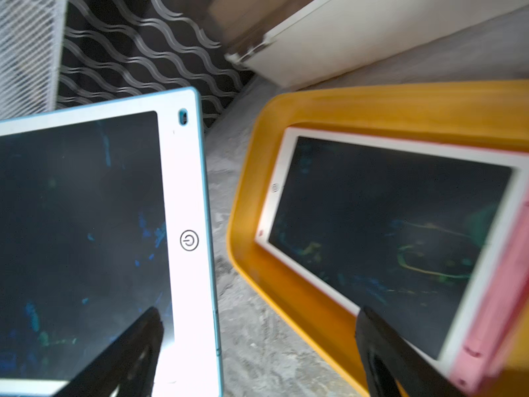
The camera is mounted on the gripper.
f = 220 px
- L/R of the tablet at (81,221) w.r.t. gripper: left
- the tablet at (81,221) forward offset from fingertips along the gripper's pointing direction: 7.0 cm
